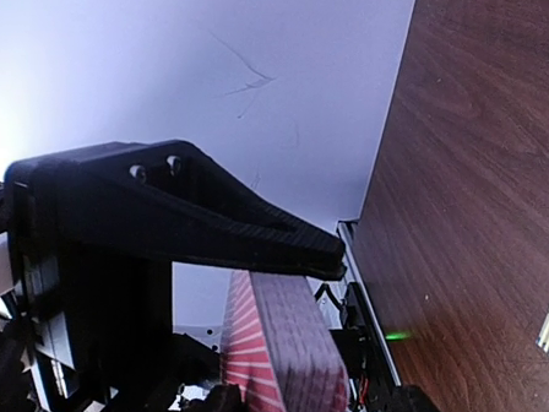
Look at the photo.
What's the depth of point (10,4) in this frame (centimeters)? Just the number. 42.5
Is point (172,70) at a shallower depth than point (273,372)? nope
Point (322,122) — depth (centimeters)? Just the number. 53.7
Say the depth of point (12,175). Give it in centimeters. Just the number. 11.1
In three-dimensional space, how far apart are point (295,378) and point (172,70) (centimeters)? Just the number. 48.6
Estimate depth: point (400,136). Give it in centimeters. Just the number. 43.9
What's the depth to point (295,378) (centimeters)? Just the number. 7.4
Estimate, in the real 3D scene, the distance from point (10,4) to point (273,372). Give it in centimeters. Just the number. 57.2
